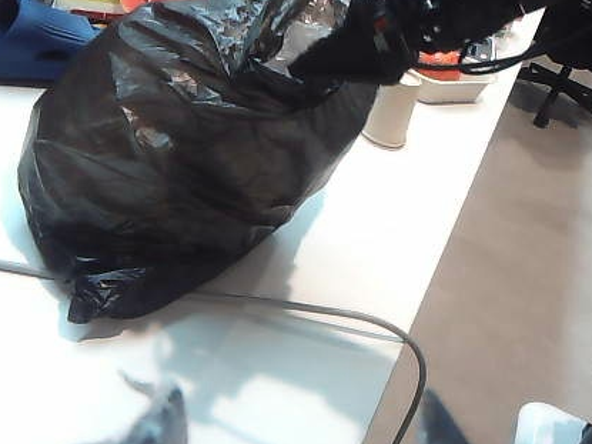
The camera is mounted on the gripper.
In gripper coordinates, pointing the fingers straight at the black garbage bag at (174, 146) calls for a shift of 5.4 in left and 6.0 in down.
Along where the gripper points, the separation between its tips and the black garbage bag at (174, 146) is 14.4 in.
